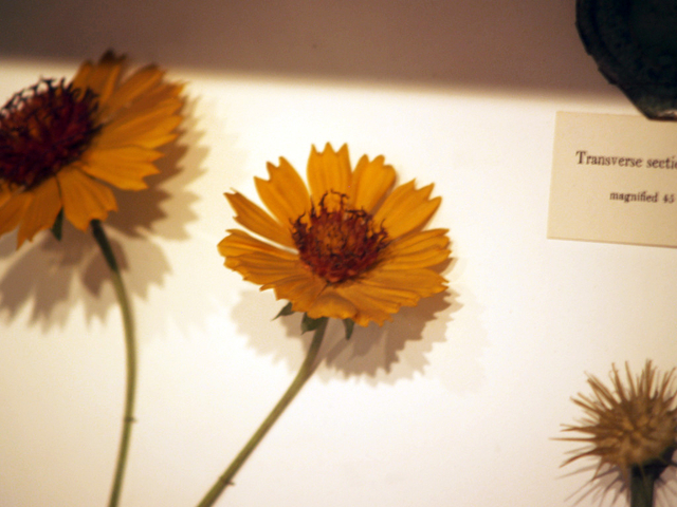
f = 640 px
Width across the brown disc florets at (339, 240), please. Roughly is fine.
0.03 meters.
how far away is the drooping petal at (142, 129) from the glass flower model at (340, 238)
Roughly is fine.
0.07 meters.
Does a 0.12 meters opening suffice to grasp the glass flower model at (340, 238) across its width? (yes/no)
Yes.
